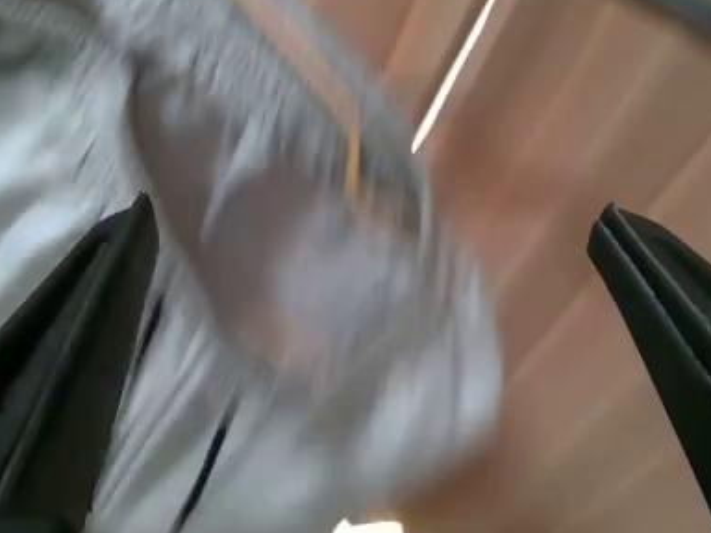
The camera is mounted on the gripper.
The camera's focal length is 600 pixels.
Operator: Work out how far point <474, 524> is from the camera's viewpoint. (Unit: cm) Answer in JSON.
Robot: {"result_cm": 110.4}
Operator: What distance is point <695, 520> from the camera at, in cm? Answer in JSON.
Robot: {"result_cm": 86.2}
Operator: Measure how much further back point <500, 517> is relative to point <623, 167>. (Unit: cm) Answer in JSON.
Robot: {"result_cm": 40.5}
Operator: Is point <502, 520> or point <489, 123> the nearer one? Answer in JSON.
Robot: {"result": "point <489, 123>"}
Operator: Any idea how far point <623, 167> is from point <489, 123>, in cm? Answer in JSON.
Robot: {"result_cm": 15.4}
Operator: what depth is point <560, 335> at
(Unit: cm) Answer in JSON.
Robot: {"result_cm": 80.7}
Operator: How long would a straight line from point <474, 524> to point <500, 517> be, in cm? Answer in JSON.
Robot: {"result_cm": 6.5}
